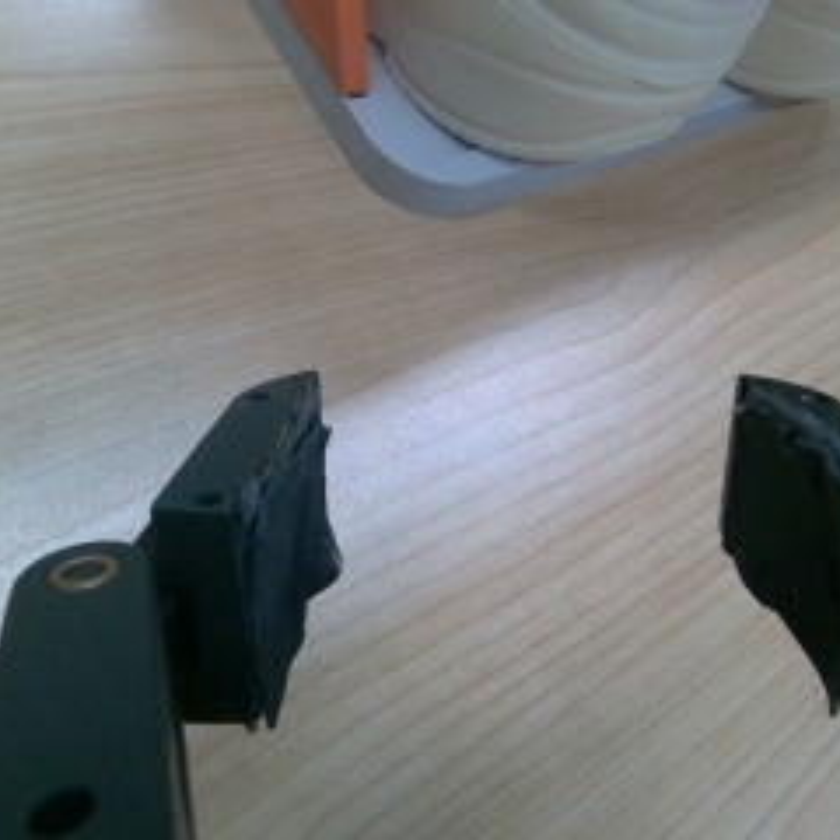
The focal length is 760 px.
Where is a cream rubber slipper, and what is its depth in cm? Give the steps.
Position in the image: (558, 78)
Edge pixels: (397, 80), (719, 80)
Span in the image = 719 - 397 = 322 px
Real span ≈ 7.5 cm
Depth = focal length * real span / span in the image = 760 * 7.5 / 322 = 17.7 cm
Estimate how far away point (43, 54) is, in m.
0.168
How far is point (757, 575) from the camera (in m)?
0.097
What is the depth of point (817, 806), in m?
0.161
